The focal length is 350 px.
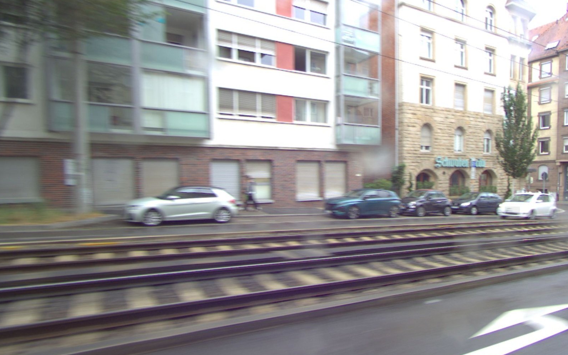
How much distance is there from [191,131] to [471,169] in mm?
19397

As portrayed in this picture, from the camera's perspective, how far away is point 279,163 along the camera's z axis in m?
20.2

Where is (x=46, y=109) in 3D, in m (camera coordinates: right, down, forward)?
(-9.75, -2.69, 15.35)

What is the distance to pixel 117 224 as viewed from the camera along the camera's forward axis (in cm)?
1293

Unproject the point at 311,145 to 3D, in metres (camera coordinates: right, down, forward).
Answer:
(1.67, -1.83, 21.14)

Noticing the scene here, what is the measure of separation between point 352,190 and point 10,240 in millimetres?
17407

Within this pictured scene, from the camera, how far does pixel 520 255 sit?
848 centimetres

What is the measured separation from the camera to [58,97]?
55.7 ft

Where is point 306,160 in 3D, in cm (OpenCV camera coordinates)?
(139, -99, 2118)

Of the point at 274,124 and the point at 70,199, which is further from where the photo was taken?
the point at 274,124

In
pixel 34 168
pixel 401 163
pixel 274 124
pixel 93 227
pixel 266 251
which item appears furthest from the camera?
pixel 401 163

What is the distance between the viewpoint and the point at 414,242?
910cm

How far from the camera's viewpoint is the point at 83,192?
13.3 metres

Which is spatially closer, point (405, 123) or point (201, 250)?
point (201, 250)

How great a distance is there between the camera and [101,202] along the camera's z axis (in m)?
16.3

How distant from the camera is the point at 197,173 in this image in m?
18.1

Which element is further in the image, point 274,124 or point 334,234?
point 274,124

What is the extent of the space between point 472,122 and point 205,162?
72.8 feet

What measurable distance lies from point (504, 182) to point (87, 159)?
31781 mm

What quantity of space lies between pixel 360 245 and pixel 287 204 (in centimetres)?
1166

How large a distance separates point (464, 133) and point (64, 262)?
93.1 feet

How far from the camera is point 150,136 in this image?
1709 cm

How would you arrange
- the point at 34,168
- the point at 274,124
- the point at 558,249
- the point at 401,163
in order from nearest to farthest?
the point at 558,249
the point at 34,168
the point at 274,124
the point at 401,163
